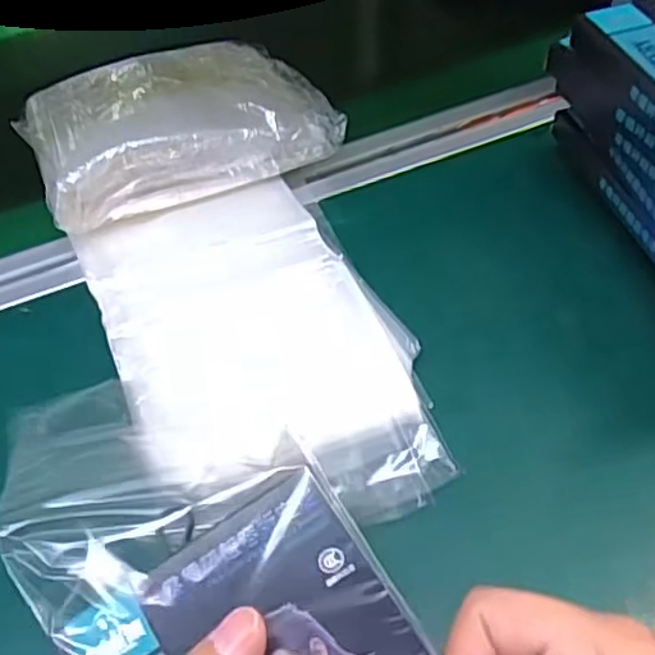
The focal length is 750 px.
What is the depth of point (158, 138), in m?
0.442
